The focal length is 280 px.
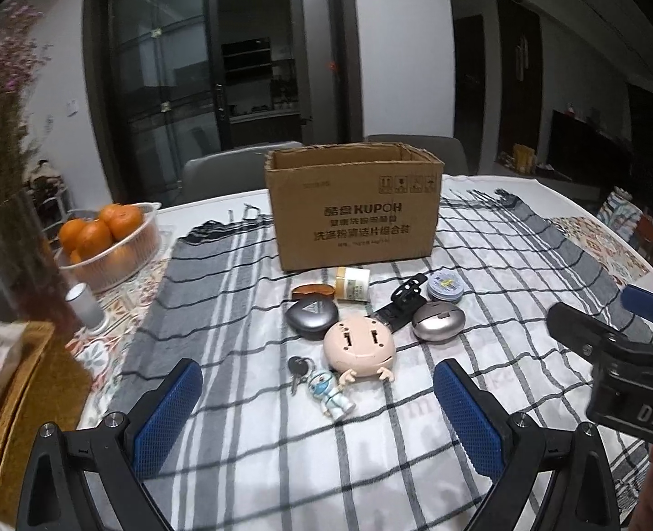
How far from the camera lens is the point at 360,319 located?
0.918 feet

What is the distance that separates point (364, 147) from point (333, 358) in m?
0.35

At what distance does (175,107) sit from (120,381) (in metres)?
1.57

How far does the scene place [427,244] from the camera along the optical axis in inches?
15.63

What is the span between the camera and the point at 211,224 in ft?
1.77

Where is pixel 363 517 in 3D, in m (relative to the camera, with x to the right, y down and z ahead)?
(0.030, 0.188, 0.145)

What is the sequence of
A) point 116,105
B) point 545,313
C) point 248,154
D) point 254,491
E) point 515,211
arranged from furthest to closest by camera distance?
point 116,105, point 248,154, point 515,211, point 545,313, point 254,491

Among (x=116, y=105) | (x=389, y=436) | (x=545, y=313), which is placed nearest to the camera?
(x=389, y=436)

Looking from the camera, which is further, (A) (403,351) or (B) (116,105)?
(B) (116,105)

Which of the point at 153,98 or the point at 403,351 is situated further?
the point at 153,98

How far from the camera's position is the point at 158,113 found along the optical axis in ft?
4.06

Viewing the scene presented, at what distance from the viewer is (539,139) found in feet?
7.43

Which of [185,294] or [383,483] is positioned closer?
[383,483]

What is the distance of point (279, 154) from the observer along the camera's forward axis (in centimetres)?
43.3

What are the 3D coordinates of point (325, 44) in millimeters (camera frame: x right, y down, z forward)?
(7, -1333, 1300)

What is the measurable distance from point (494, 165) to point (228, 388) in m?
3.08

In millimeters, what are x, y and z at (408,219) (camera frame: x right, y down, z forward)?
(112, -63, 370)

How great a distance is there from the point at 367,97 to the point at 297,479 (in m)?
1.60

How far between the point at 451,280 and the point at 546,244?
0.31m

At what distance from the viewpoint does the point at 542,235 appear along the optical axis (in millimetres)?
472

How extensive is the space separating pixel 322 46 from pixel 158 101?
1008mm

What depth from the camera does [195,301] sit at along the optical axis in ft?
1.18

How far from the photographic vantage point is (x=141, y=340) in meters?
0.28
